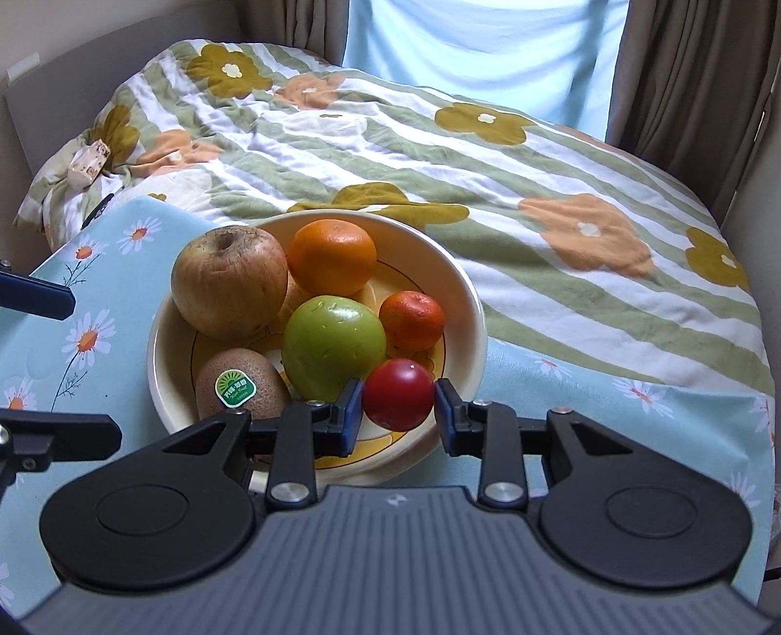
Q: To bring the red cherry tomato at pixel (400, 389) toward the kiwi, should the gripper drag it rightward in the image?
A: No.
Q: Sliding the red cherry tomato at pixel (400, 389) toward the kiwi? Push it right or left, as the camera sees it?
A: Left.
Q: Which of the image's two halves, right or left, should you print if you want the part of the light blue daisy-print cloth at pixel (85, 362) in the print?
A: Left.
